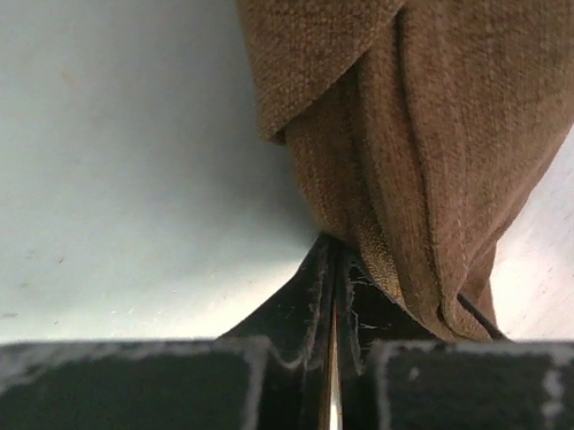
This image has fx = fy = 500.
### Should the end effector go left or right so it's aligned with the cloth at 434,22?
right

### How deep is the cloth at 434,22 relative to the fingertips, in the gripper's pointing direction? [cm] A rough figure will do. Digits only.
1

